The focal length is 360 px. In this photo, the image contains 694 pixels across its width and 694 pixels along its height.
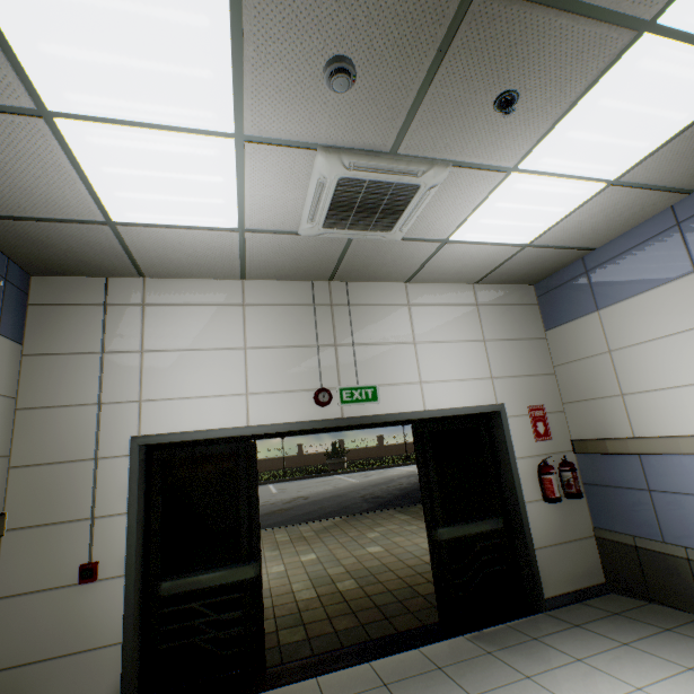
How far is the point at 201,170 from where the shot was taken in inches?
96.6

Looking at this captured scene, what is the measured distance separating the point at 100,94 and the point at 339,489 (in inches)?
623

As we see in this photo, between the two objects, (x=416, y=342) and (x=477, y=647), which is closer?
(x=477, y=647)

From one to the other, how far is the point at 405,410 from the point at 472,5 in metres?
3.39

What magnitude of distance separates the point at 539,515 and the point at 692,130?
3.90 m

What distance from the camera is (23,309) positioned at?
339cm

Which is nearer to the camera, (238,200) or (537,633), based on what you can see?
(238,200)

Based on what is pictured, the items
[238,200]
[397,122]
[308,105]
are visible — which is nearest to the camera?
[308,105]

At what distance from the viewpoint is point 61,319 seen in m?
3.50

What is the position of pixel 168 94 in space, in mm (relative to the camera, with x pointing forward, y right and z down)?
(1919, -942, -1332)

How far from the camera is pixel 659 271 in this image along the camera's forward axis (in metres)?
3.63

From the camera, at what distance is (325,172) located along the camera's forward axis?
2.52 metres

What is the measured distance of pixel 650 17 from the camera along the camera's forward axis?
1804mm

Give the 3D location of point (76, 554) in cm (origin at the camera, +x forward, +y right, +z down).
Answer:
(305, -231, 177)

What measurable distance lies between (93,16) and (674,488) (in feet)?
18.1

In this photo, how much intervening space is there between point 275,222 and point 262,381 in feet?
5.38

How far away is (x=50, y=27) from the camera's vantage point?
5.18 ft

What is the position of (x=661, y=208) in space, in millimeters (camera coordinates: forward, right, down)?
(3526, 3053, -1344)

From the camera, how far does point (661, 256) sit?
3.61 metres

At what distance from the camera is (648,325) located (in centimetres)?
374

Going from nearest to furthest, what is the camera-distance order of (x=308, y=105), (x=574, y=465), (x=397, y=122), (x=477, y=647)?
(x=308, y=105), (x=397, y=122), (x=477, y=647), (x=574, y=465)

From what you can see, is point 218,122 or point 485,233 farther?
point 485,233

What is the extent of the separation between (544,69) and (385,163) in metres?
1.00
